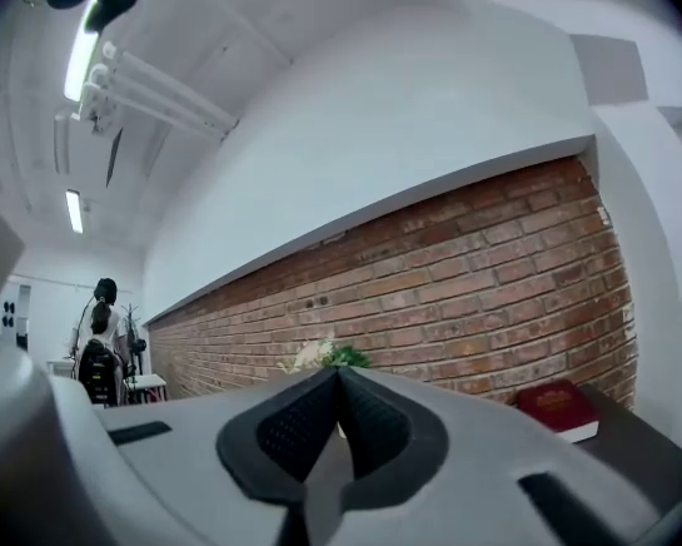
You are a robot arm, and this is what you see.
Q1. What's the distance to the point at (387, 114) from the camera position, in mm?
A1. 556 millimetres.

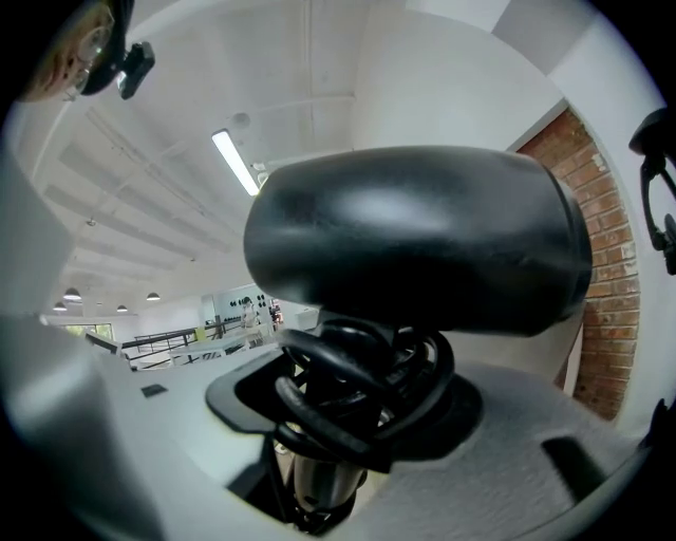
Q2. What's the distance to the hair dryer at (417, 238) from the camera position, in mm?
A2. 52 millimetres.

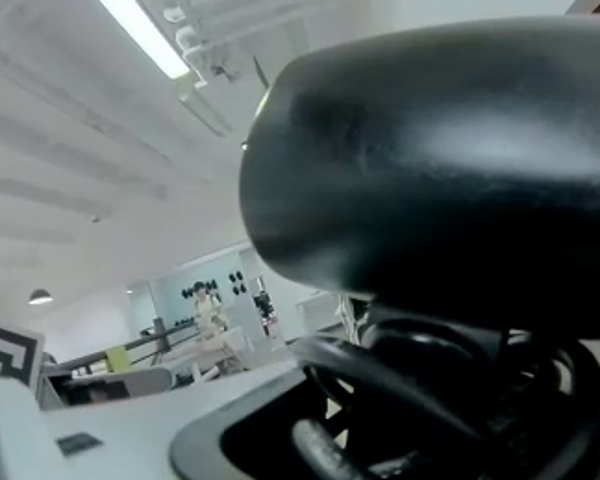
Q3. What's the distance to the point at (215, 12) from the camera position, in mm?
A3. 1573 millimetres.

